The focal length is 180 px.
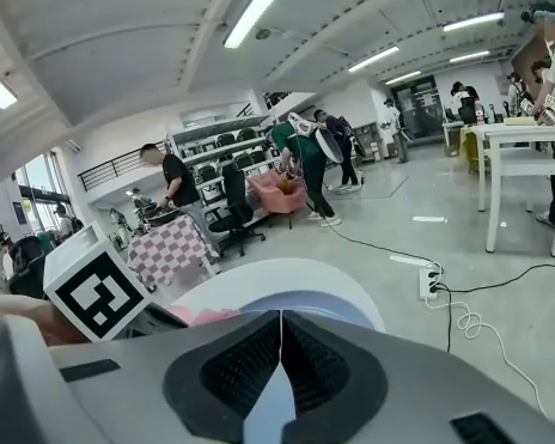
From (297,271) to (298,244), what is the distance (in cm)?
160.1

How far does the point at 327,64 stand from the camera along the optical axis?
329.5cm

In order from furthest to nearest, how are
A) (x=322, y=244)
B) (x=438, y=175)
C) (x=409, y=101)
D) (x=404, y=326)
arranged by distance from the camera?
1. (x=409, y=101)
2. (x=438, y=175)
3. (x=322, y=244)
4. (x=404, y=326)

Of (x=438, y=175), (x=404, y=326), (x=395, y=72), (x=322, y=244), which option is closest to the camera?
(x=404, y=326)

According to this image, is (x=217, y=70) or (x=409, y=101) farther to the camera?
(x=409, y=101)

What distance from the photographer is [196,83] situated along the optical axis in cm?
272.7

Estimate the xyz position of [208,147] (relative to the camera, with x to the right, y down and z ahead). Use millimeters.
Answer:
(-1073, -1153, 2625)

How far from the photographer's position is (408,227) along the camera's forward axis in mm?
1460

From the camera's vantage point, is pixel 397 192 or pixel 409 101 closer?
pixel 397 192

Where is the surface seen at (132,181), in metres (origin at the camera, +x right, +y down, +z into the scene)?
(-6.514, -1.815, 6.834)

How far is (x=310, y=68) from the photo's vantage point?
338.6 centimetres

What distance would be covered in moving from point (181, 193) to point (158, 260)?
0.739 metres

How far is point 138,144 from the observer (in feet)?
20.991

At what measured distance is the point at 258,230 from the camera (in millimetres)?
2851

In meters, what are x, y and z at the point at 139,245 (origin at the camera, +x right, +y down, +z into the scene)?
(-1.251, 0.216, 1.419)

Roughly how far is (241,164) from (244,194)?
2.852 feet

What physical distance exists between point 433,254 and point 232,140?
308.2cm

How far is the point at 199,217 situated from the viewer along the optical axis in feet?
6.251

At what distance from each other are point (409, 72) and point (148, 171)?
1044.9 centimetres

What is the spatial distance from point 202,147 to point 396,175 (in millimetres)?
3462

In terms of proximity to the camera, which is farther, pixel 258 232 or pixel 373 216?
pixel 258 232

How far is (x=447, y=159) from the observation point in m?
2.834

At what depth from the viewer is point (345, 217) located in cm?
219.0
